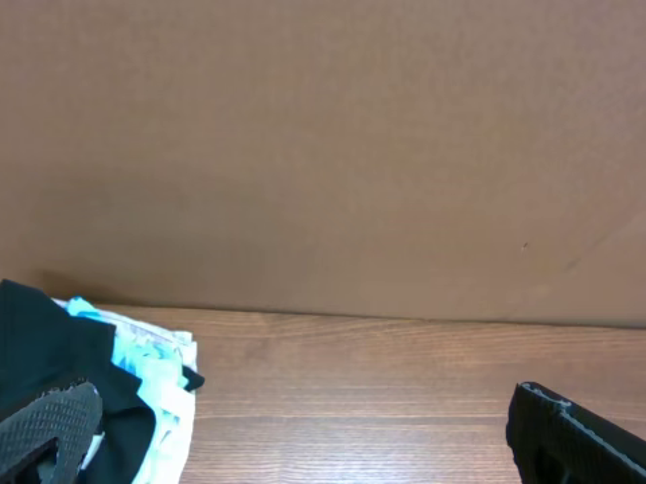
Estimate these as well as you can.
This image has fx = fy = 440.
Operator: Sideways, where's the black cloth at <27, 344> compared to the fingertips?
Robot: Best guess: 28.0 centimeters to the left.
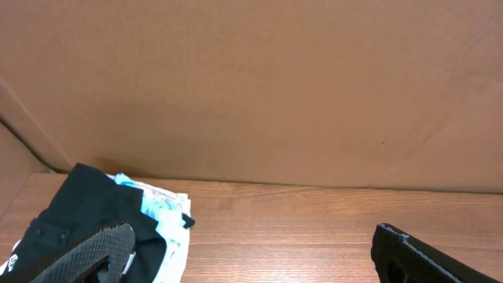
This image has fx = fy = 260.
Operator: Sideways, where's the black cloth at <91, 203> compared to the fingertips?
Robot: Best guess: 27.7 centimeters to the left.
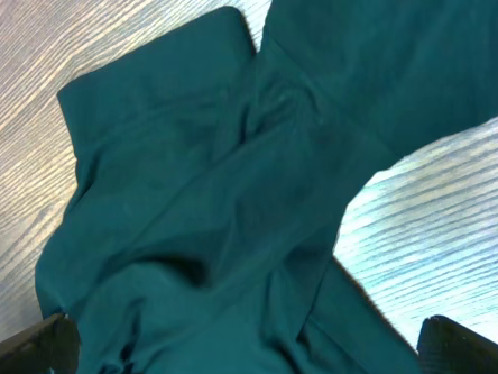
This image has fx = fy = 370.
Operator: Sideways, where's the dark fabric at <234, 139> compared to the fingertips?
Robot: Best guess: 1.2 centimeters to the left.
